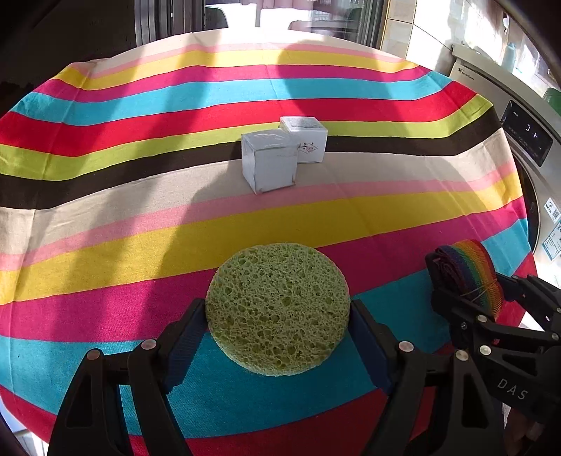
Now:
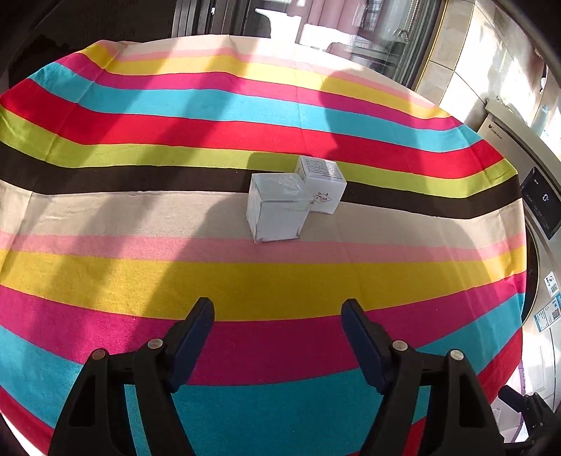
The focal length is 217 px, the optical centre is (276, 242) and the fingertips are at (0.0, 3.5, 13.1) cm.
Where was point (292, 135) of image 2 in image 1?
[271, 107]
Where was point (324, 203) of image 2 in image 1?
[311, 152]
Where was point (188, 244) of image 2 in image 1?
[194, 208]
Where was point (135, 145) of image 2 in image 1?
[126, 144]
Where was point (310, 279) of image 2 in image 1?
[313, 216]
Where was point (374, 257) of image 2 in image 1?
[370, 192]
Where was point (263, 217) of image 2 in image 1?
[259, 166]
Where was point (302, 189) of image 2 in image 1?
[286, 136]
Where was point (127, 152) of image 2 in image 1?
[120, 152]
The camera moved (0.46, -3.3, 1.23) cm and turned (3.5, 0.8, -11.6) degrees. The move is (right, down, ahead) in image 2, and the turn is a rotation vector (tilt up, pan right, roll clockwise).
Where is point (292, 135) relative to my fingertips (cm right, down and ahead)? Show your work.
Same point in image 1: (271, 107)
Lens distortion: too large to triangulate
Depth by eye: about 29.3 cm
Right of the camera: about 2.4 cm
Down from the camera: about -15.9 cm
From the fingertips = (right, down, depth) - fingertips = (2.4, -15.9, 29.3) - (0.0, 3.5, 13.1) = (2.4, -19.4, 16.2) cm
Is that point where the fingertips would close? no
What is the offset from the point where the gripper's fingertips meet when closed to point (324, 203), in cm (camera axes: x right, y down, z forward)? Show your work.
Same point in image 1: (311, 152)
Lens distortion: too large to triangulate
Depth by eye: about 20.0 cm
Right of the camera: about 4.6 cm
Down from the camera: about -3.7 cm
From the fingertips = (right, down, depth) - fingertips = (4.6, -3.7, 20.0) - (0.0, 3.5, 13.1) = (4.6, -7.2, 6.9) cm
Is that point where the fingertips would close? no
